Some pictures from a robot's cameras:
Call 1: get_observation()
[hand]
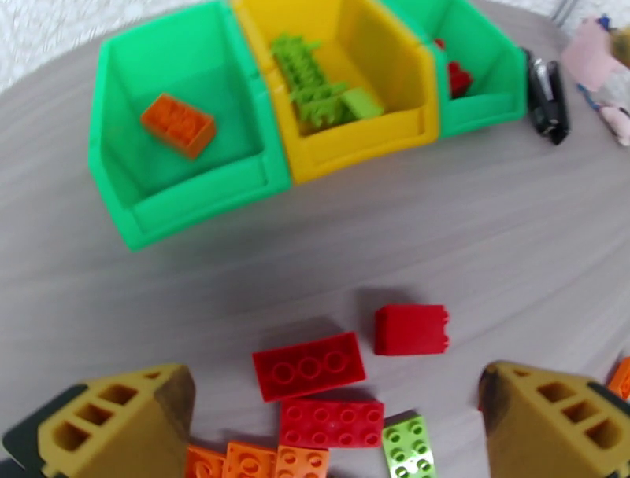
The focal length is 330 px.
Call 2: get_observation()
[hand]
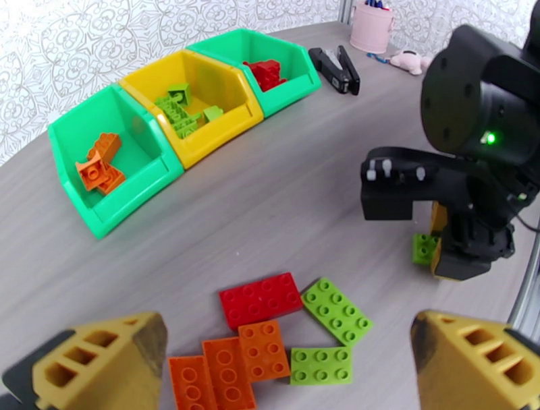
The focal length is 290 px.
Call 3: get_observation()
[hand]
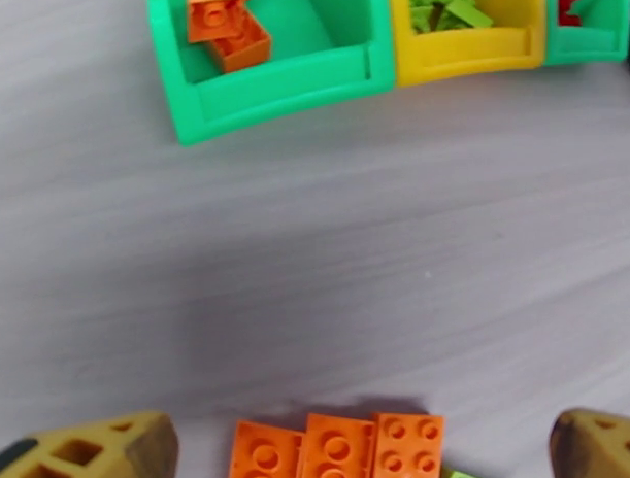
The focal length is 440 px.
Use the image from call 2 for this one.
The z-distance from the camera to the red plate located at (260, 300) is 0.219 m.
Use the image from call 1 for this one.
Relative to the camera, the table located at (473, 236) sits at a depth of 0.249 m.
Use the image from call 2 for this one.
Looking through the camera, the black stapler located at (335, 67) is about 0.446 m away.
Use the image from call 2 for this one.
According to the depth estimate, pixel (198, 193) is 0.303 m from the camera.
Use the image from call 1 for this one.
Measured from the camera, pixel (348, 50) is 0.296 m away.
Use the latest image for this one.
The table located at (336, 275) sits 0.220 m from the camera.
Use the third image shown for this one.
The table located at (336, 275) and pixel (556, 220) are 0.149 m apart.
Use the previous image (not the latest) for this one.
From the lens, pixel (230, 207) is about 0.294 m away.
